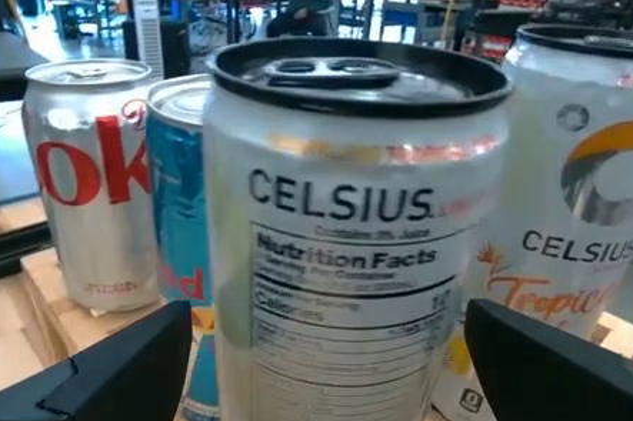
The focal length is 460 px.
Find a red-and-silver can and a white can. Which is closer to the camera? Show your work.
Red-and-silver can: at (83, 110), depth ≈ 19.6 cm
White can: at (356, 126), depth ≈ 6.9 cm
Compare the depths: 6.9 < 19.6
Answer: white can
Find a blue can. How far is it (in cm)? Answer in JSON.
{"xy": [177, 93], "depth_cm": 14.6}
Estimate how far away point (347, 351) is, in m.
0.09
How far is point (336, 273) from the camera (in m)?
0.08
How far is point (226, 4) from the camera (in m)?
4.08
